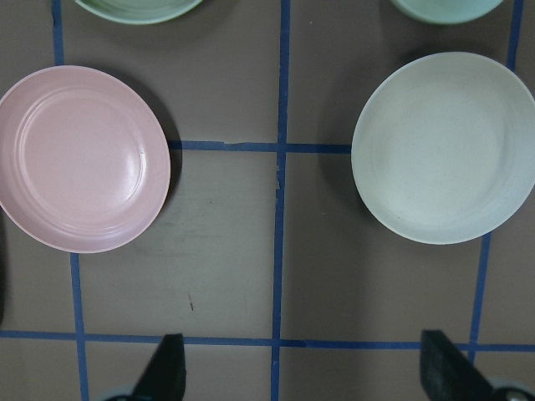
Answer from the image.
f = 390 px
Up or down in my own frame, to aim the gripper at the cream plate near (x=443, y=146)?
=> You'd move up.
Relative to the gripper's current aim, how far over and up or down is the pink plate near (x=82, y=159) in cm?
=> Slide 22.7cm to the left and 7.4cm up.
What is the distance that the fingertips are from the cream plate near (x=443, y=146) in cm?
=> It measures 34.0cm.
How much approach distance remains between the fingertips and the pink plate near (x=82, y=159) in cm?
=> I'd say 28.7cm.
